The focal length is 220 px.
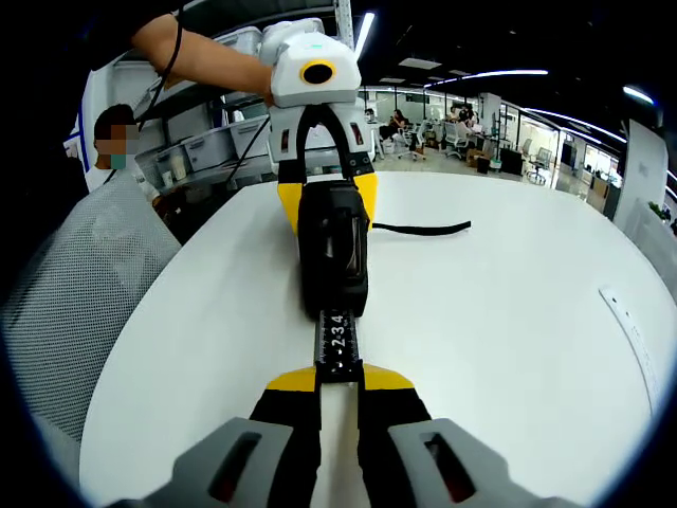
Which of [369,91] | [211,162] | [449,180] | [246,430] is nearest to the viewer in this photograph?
[246,430]

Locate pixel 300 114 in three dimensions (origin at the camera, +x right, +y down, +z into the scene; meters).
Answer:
(-0.038, -0.134, 0.170)

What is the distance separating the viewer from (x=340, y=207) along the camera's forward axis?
5.63 inches

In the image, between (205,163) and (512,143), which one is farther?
(512,143)

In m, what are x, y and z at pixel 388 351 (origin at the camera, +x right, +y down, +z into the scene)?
(0.030, 0.060, 0.139)

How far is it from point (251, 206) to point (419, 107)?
6177 mm

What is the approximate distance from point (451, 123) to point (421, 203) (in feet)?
16.526

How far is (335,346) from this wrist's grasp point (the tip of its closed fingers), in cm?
1.4

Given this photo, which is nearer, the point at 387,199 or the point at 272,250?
the point at 272,250

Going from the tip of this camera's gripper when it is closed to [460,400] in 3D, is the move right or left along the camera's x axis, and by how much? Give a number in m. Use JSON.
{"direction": "right", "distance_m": 0.067}

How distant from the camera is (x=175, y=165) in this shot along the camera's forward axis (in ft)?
3.342

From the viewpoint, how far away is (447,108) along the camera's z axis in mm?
4457

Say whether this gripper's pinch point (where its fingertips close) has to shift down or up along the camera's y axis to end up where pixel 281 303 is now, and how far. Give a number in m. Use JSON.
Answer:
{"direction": "up", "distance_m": 0.027}

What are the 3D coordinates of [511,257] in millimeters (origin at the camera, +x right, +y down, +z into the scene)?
(198, -5, 209)

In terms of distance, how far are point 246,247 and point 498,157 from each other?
5.123 metres

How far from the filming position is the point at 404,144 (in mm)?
4001

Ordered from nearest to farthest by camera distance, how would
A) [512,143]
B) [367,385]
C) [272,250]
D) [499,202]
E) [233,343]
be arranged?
[367,385], [233,343], [272,250], [499,202], [512,143]

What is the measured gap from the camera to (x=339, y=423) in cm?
10.1

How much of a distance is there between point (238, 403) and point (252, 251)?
0.180m

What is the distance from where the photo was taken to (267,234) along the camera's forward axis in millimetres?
282

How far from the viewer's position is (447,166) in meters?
3.566

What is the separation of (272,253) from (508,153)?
5217mm

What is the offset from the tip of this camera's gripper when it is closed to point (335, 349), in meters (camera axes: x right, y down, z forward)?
(-0.008, -0.009, 0.001)

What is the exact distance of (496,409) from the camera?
0.298ft

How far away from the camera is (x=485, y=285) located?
17.9cm

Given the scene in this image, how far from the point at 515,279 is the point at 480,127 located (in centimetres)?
546.3

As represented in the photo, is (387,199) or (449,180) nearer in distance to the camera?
(387,199)
